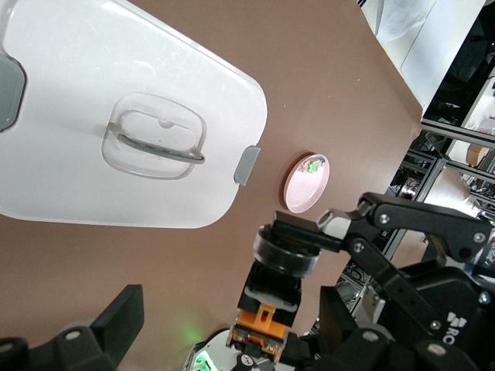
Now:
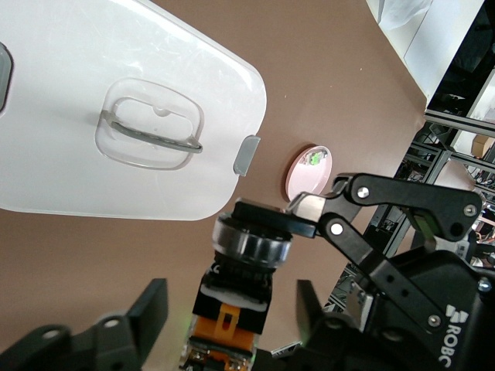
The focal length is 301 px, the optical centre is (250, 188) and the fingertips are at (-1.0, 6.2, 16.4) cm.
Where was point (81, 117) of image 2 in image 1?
[89, 129]
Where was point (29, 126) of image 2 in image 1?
[39, 138]
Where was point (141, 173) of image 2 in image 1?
[145, 182]
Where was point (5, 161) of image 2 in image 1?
[14, 172]
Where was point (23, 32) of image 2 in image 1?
[37, 49]
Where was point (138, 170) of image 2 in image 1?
[142, 180]
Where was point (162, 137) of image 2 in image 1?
[166, 148]
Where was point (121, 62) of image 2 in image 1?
[129, 77]
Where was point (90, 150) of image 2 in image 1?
[96, 160]
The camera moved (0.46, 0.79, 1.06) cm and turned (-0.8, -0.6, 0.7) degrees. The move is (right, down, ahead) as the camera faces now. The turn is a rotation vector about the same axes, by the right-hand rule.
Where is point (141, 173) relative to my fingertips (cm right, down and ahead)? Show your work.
Match in image 1: (145, 182)
Lens distortion: small
Corrected for the turn = (145, 182) rotated by (0.8, 0.6, -0.7) degrees = (148, 179)
Parallax in x = 148 − 141 = 7 px, too small to triangulate
Depth ≈ 36.0 cm
Right of the camera = (x − centre x) × depth ÷ focal length = (141 − 250) × 36.0 ÷ 301 = -13.0 cm
Down from the camera = (y − centre y) × depth ÷ focal length = (173 − 188) × 36.0 ÷ 301 = -1.8 cm
Offset = (right, down, depth) − fingertips = (-13.0, -1.8, 36.0) − (-1.0, 6.2, 16.4) = (-12.0, -8.0, 19.6) cm
Would the fingertips close on that exact spot? no
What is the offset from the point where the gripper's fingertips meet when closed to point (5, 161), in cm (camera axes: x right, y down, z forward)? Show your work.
Match in image 1: (14, 172)
Lens distortion: small
Corrected for the turn = (14, 172) rotated by (0.8, 0.6, -0.7) degrees = (19, 171)
Parallax in x = 19 − 5 = 14 px
Pixels from centre = 19 − 250 = -231 px
Depth = (focal length × move right − pixels from centre × move ahead) ÷ parallax = (301 × 0.46 − (-231) × 1.06) ÷ 14 = (138.46 − (-244.86)) ÷ 14 = 383.32 ÷ 14 = 27.4 cm
Right of the camera ≈ -22.5 cm
Down from the camera ≈ -2.5 cm
Offset = (right, down, depth) − fingertips = (-22.5, -2.5, 27.4) − (-1.0, 6.2, 16.4) = (-21.5, -8.7, 11.0) cm
Would the fingertips close on that exact spot? no
